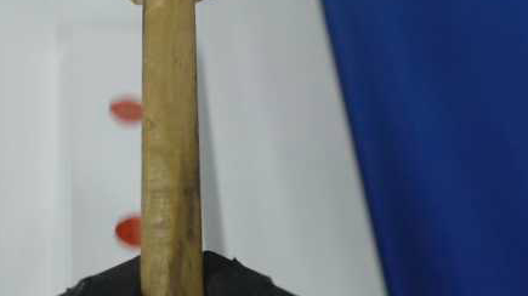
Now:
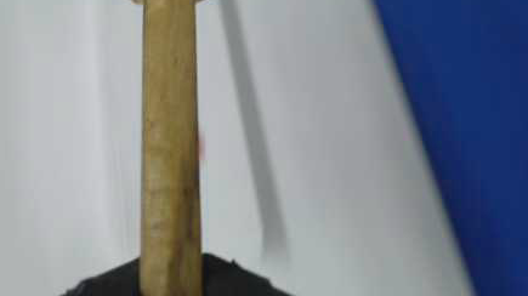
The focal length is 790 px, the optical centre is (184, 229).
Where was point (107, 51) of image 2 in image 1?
[70, 234]
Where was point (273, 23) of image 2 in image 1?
[254, 207]
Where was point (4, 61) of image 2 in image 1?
out of view
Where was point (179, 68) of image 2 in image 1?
moved
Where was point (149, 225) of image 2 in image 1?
moved
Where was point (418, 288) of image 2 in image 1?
out of view
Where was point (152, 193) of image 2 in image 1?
moved
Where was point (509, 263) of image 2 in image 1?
out of view
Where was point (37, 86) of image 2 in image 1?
out of view
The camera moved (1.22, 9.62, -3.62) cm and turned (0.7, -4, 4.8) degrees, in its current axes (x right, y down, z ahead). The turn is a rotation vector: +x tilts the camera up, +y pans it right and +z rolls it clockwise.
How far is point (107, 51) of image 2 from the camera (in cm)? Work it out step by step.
Same point in image 1: (70, 234)
Lens distortion: small
With the camera's turn undone = (70, 234) rotated by (-0.7, 4, -4.8) degrees = (127, 251)
Disparity in y = 251 - 51 = 200 px
Pixels from centre = 251 - 229 = 22 px
Depth = (focal length * move down - pixels from centre * move ahead) / disparity = (790 * 9.62 - 22 * (-3.62)) / 200 = (7599.8 - (-79.64)) / 200 = 7679.44 / 200 = 38.4 cm
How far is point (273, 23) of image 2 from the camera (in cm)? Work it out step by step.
Same point in image 1: (254, 207)
Lens distortion: small
With the camera's turn undone = (254, 207) rotated by (-0.7, 4, -4.8) degrees = (308, 208)
Disparity in y = 208 - 23 = 185 px
Pixels from centre = 208 - 229 = -21 px
Depth = (focal length * move down - pixels from centre * move ahead) / disparity = (790 * 9.62 - (-21) * (-3.62)) / 185 = (7599.8 - 76.02) / 185 = 7523.78 / 185 = 40.7 cm
